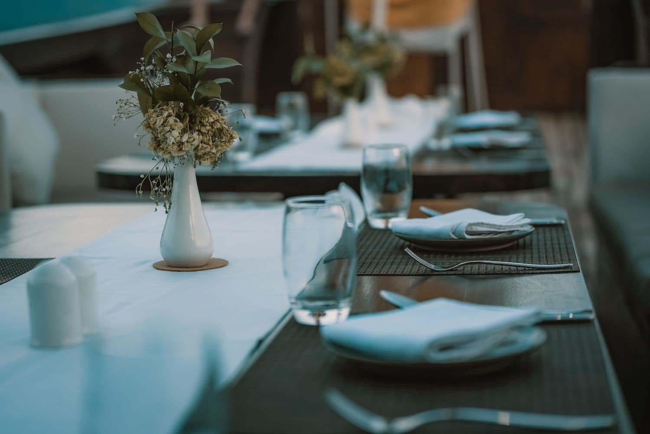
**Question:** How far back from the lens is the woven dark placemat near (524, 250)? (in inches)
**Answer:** approximately 66.3in

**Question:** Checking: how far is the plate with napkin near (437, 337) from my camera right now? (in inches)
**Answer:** approximately 46.4in

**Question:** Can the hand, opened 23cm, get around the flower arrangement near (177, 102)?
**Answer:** yep

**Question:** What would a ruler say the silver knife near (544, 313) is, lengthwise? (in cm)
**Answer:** approximately 22.9cm

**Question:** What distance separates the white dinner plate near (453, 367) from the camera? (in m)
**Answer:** approximately 1.188m

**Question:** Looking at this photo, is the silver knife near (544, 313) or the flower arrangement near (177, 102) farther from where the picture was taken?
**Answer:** the flower arrangement

